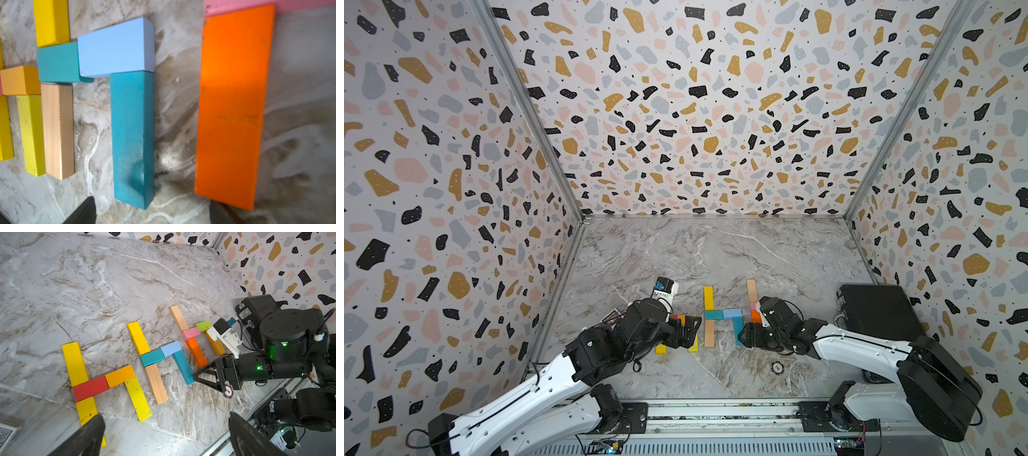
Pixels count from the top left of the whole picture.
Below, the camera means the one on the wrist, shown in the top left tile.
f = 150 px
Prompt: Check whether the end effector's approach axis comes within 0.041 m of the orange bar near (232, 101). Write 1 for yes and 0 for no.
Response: 0

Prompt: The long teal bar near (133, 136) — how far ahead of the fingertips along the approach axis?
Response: 2.4 cm or so.

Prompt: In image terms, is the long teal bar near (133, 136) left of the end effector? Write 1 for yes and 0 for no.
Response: 1

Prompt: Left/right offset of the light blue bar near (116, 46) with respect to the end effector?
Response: Close to 2.5 cm to the left.

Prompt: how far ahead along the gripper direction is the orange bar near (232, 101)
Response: Around 0.6 cm forward.

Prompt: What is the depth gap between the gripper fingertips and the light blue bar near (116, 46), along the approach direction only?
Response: The light blue bar near (116, 46) is 4.6 cm ahead.

